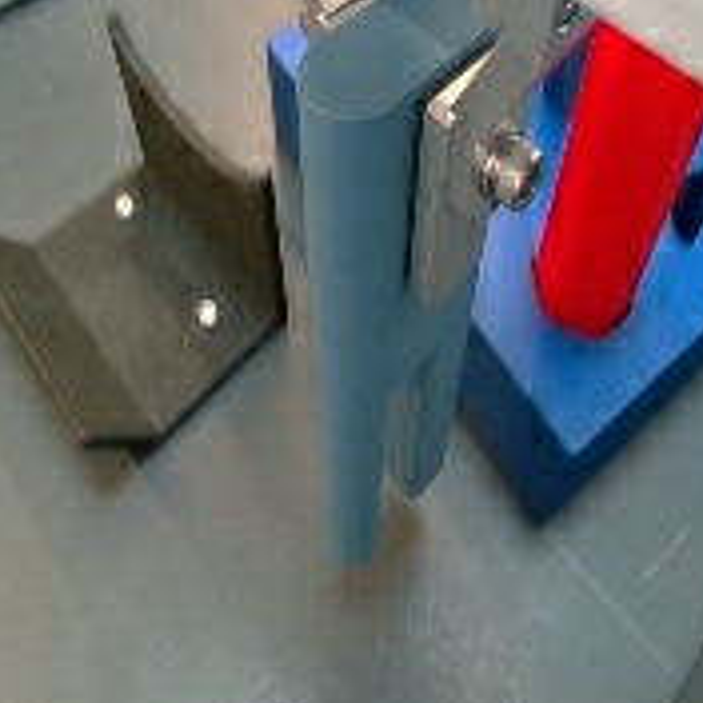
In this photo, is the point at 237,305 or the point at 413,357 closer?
the point at 413,357

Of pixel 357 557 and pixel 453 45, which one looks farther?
pixel 357 557

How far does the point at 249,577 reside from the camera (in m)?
0.260

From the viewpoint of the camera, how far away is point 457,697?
0.785 ft

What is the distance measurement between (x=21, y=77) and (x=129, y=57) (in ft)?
0.472

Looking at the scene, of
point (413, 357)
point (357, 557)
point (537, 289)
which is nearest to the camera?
point (413, 357)

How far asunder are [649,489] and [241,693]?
0.610 ft

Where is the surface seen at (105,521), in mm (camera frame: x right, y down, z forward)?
(-106, 55, 271)

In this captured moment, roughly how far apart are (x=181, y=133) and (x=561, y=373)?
0.620 ft

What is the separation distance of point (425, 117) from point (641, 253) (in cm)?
13.4

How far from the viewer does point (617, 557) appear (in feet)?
0.861

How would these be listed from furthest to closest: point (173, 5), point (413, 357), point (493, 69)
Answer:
point (173, 5) > point (413, 357) > point (493, 69)

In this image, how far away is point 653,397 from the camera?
0.862 feet

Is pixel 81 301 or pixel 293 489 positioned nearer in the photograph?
pixel 293 489

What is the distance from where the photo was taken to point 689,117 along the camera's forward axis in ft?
0.605

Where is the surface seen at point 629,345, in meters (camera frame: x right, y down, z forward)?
(0.111, -0.002, 0.249)

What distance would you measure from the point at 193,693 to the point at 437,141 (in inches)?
7.50

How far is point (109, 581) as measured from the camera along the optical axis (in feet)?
0.852

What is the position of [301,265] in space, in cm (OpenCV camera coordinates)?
(-2.6, -3.4, 33.4)

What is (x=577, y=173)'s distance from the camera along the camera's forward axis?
0.217m

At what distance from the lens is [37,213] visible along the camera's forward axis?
1.151ft

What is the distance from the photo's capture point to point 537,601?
0.255m

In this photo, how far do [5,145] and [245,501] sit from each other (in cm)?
23.6
